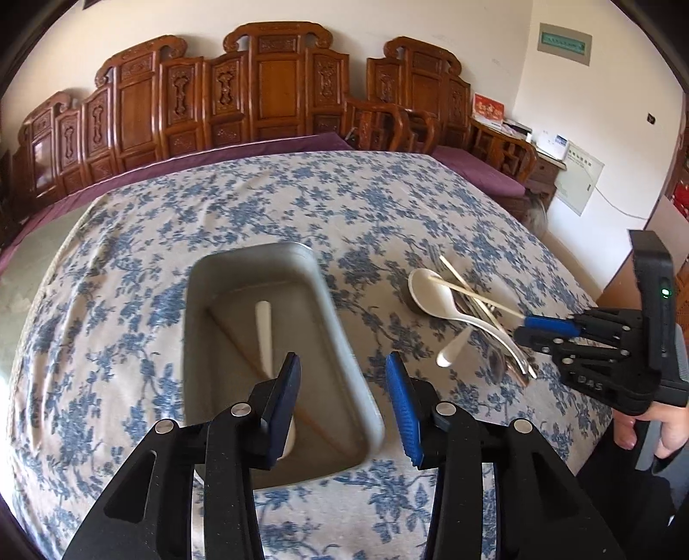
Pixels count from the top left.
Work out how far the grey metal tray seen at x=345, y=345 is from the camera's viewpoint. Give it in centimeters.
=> Roughly 19 centimeters
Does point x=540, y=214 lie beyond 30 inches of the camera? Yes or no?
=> Yes
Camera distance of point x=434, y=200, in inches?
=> Roughly 19 inches
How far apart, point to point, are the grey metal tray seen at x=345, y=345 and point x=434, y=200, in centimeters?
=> Roughly 41 centimeters
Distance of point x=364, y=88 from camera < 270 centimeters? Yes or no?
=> Yes
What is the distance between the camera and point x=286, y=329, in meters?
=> Roughly 0.25 meters
